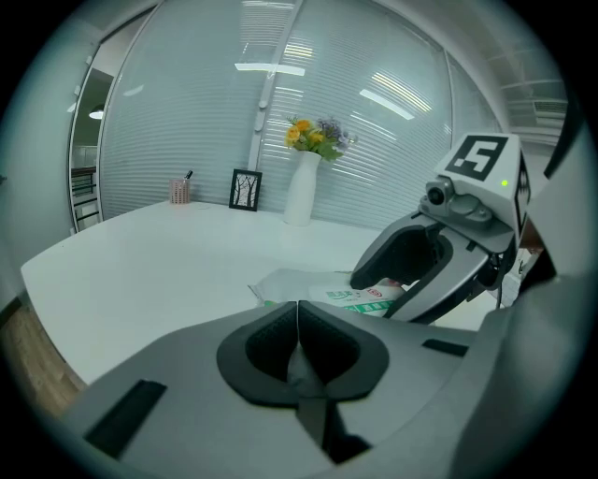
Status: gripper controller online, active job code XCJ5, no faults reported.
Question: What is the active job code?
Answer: The active job code is XCJ5.

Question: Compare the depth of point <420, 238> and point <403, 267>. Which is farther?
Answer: point <403, 267>

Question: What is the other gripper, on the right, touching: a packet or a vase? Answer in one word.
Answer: Packet

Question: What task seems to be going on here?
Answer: Two robot grippers seem to be handling a soft plastic package on a white table.

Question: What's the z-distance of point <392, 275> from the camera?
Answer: 0.145 m

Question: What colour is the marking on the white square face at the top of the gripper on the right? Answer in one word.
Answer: Black

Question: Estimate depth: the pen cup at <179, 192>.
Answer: 0.434 m

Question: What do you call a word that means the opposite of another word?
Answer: A word that means the opposite of another is called an antonym.

